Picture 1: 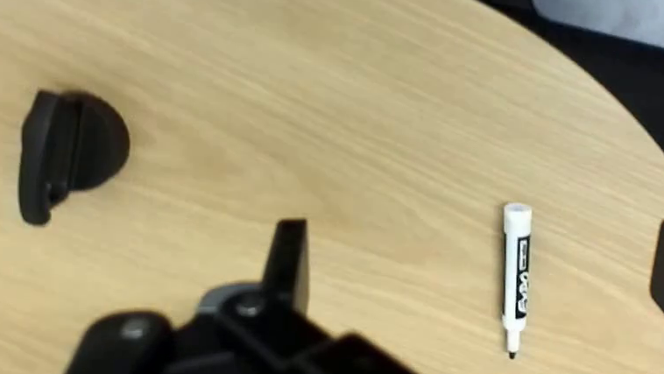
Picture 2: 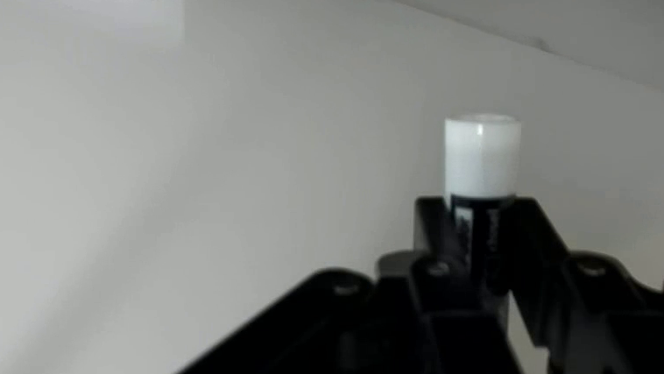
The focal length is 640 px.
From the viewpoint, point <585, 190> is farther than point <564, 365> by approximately 0.227 m.
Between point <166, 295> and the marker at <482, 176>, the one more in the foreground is the marker at <482, 176>.
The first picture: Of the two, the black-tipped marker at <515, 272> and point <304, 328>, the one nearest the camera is point <304, 328>.
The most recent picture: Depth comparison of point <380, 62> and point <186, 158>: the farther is point <380, 62>.
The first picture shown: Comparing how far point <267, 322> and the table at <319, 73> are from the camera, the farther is the table at <319, 73>.
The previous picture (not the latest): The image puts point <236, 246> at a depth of 0.472 m.
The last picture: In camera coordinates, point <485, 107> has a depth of 0.396 m.
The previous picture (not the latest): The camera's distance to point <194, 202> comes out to 0.465 m.
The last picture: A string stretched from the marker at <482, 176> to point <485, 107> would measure 0.255 m.
